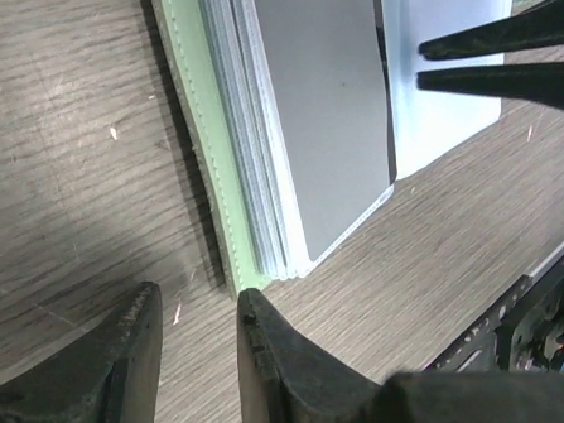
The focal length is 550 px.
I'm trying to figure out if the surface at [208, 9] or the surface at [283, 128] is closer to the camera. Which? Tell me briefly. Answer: The closer one is the surface at [208, 9].
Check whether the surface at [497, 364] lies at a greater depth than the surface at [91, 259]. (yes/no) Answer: Yes
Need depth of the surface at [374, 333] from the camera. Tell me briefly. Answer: I'd estimate 244 millimeters.
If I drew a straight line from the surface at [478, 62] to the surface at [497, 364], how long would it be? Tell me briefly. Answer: roughly 229 millimeters
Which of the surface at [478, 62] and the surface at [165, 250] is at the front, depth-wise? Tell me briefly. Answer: The surface at [165, 250] is closer to the camera.
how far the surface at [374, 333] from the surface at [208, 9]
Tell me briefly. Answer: Estimated: 166 millimeters.
